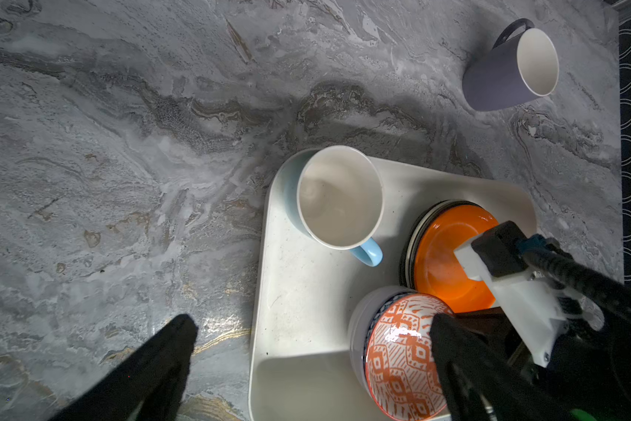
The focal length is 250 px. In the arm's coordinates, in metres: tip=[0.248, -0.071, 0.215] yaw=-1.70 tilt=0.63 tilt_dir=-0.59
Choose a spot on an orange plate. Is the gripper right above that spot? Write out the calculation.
Orange plate: at (442, 280)
Going straight down, the gripper lands at: (255, 249)
Gap right in the picture ≈ 0.241 m
Gap up in the picture ≈ -0.044 m
Picture right, in the arm's axes = (cos(yaw), sin(yaw)) = (cos(-1.70), sin(-1.70)) = (-0.129, -0.992)
Picture up, in the arm's axes = (-sin(yaw), cos(yaw)) = (0.992, -0.129)
Move = gap right × picture right + gap up × picture up = 0.241 × (-0.129, -0.992) + (-0.044) × (0.992, -0.129) = (-0.075, -0.233) m
Goal = tip + move = (0.248, -0.071) + (-0.075, -0.233) = (0.173, -0.304) m
Distance to move = √((-0.075)² + (-0.233)²) = 0.245 m
Lined up (within 0.02 m)? 0.245 ≥ 0.02, so no
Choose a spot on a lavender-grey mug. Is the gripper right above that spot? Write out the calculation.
Lavender-grey mug: at (513, 76)
Going straight down, the gripper lands at: (255, 249)
Gap right in the picture ≈ 0.326 m
Gap up in the picture ≈ 0.209 m
Picture right, in the arm's axes = (cos(yaw), sin(yaw)) = (cos(-1.70), sin(-1.70)) = (-0.129, -0.992)
Picture up, in the arm's axes = (-sin(yaw), cos(yaw)) = (0.992, -0.129)
Move = gap right × picture right + gap up × picture up = 0.326 × (-0.129, -0.992) + 0.209 × (0.992, -0.129) = (0.165, -0.350) m
Goal = tip + move = (0.248, -0.071) + (0.165, -0.350) = (0.413, -0.421) m
Distance to move = √(0.165² + (-0.350)²) = 0.387 m
Lined up (within 0.02 m)? 0.387 ≥ 0.02, so no
